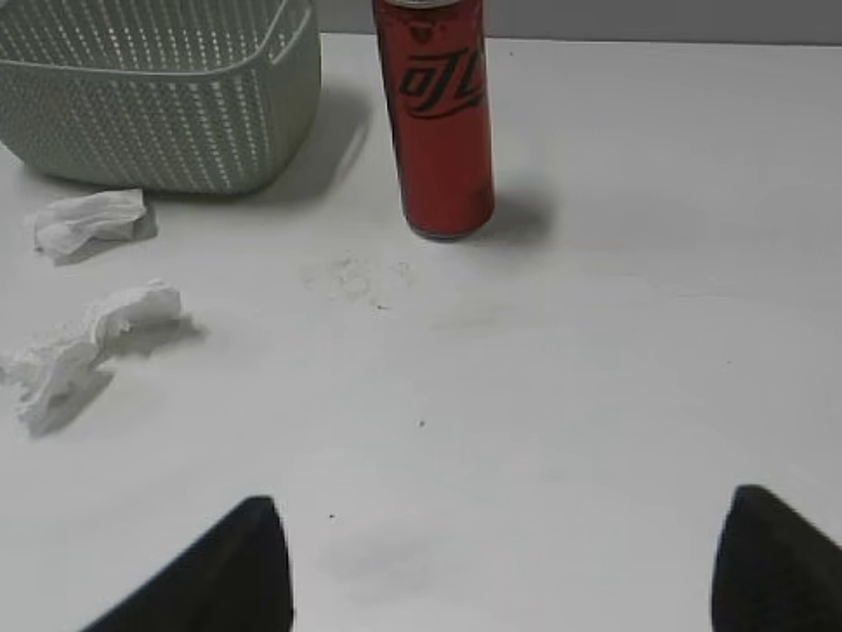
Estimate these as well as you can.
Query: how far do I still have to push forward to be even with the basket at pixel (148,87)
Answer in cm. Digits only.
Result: 40.5
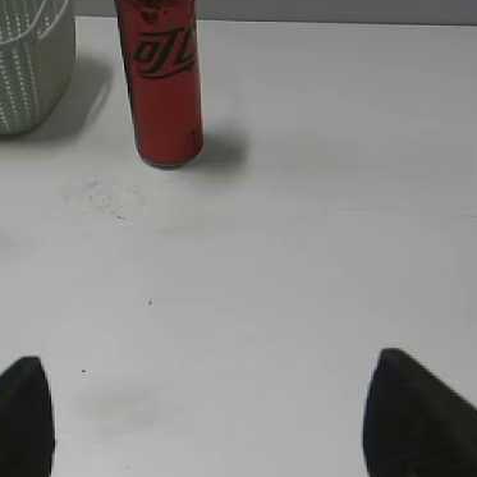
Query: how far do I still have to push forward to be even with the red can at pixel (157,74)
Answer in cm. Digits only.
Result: 38.3
